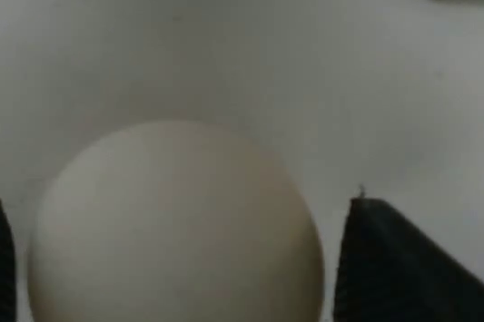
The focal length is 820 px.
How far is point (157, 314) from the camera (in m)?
0.109
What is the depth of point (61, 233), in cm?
11.3
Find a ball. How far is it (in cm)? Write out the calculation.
Position in the image: (176, 253)
Edge pixels: (31, 245), (320, 245)
Apparent span = 320 - 31 = 289 px
Physical span ≈ 4.1 cm
Distance = focal length × physical span / apparent span = 820 × 4.1 / 289 = 11.6 cm
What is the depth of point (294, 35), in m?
0.147
